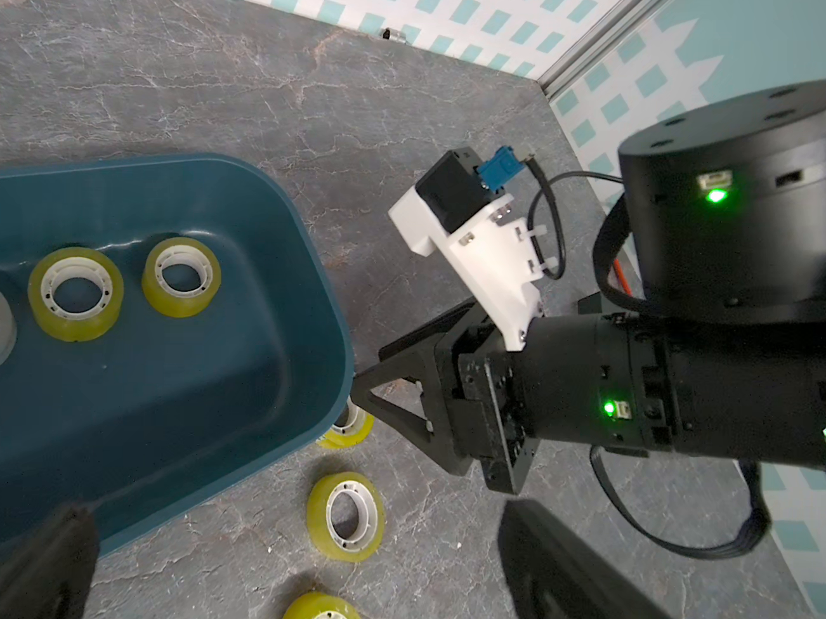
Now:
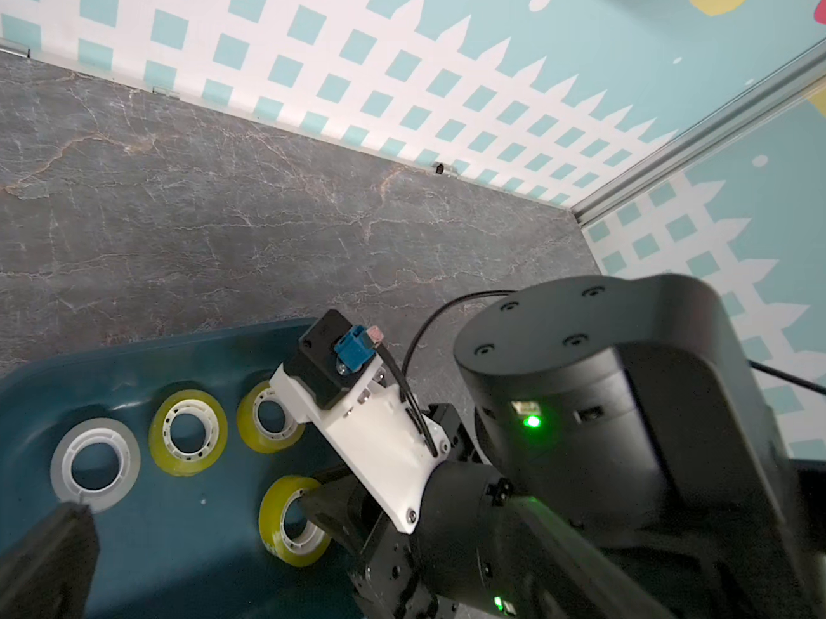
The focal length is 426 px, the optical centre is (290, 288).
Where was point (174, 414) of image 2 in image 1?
[56, 275]
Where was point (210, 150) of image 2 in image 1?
[101, 5]
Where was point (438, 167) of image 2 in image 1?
[384, 32]
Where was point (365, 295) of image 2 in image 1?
[298, 160]
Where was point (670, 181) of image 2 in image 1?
[639, 31]
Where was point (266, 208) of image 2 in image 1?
[174, 69]
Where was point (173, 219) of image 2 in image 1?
[57, 78]
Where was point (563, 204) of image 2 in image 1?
[527, 75]
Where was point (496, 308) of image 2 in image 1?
moved
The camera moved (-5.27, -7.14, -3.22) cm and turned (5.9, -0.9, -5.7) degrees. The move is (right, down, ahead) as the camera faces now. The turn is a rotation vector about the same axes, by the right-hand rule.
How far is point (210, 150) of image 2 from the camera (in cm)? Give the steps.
In image 1: (101, 5)
Lens distortion: small, but non-square pixels can throw off triangulation
Depth ≈ 40.5 cm
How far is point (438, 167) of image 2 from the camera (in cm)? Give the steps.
In image 1: (384, 32)
Lens distortion: small, but non-square pixels can throw off triangulation
Depth ≈ 59.1 cm
